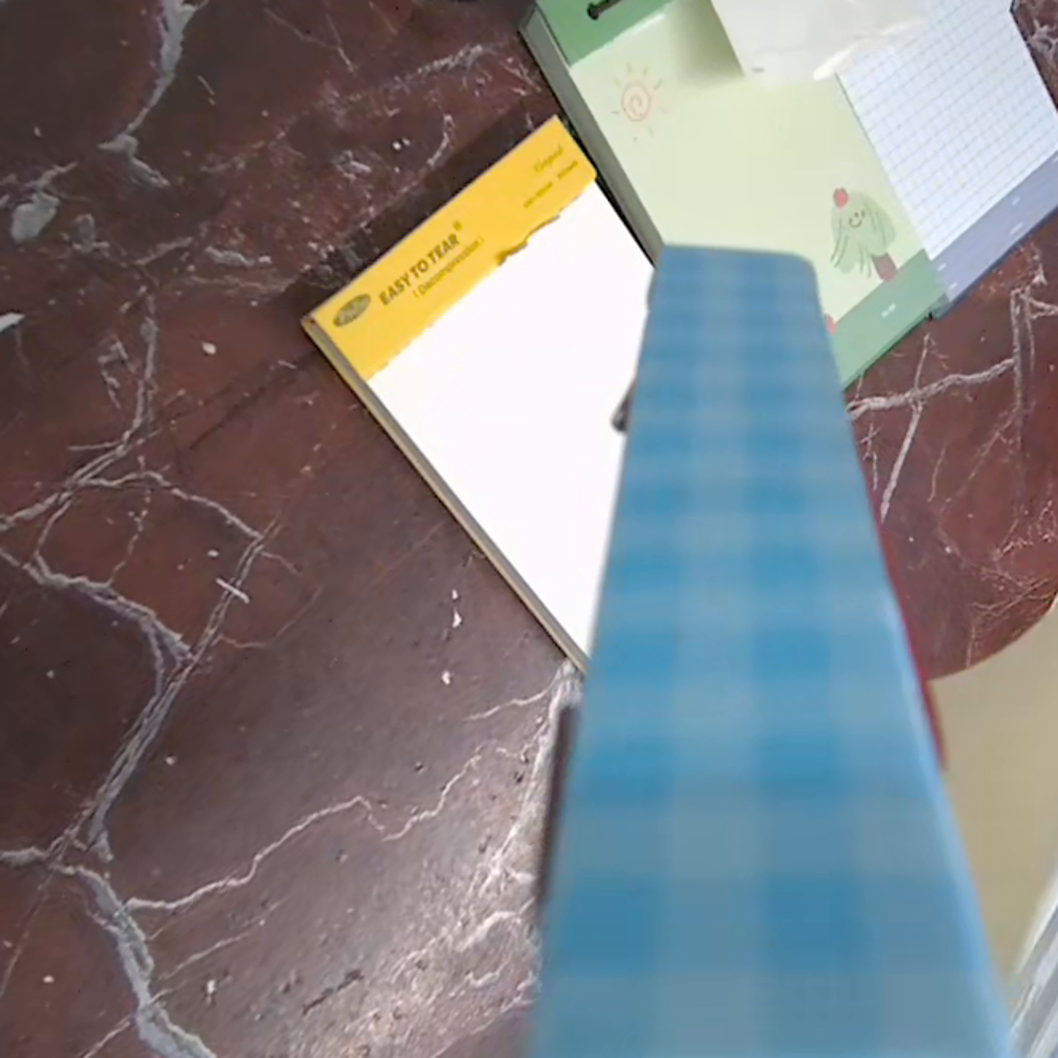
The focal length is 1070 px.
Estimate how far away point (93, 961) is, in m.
0.256
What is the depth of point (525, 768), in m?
0.311
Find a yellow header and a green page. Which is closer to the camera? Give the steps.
Yellow header: at (363, 324), depth: about 28.0 cm
Green page: at (734, 165), depth: about 34.0 cm
Compare the depths: 28.0 < 34.0
Answer: yellow header
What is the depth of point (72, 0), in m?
0.265
